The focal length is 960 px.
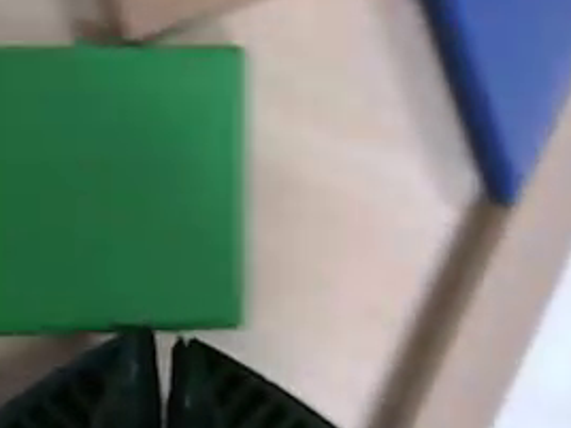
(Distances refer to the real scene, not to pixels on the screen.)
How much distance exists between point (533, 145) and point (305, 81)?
0.106 feet

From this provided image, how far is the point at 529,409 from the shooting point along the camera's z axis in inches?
5.42

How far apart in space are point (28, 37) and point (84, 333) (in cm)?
4.2

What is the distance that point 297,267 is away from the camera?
13.5cm

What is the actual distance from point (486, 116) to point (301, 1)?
0.099 ft

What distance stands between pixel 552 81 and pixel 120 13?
60 mm

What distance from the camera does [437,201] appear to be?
13.8 cm

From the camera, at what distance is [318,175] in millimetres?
136

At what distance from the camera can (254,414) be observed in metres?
0.110

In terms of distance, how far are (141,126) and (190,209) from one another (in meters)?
0.013

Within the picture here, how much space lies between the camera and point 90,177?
0.127 meters

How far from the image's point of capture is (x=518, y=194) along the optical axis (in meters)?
0.139

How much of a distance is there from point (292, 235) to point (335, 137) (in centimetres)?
1.5

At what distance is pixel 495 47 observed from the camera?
0.450 feet

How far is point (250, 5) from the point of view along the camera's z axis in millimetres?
136

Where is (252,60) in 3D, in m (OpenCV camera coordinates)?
(-0.005, -0.021, 0.136)

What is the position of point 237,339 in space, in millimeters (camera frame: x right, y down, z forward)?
(-7, 17, 133)

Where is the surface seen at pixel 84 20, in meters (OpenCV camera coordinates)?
(-0.028, -0.027, 0.133)
